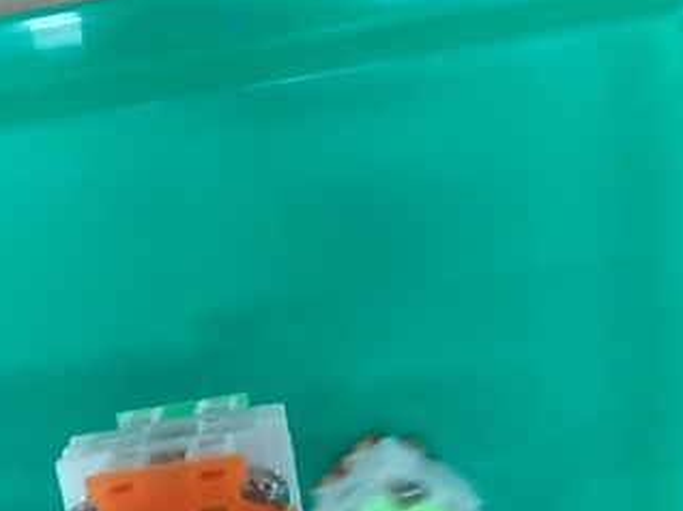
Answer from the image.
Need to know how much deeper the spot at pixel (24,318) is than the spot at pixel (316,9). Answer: 3.8 centimetres
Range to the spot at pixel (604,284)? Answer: 22.1 centimetres
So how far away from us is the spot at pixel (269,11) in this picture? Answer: 16.8 centimetres
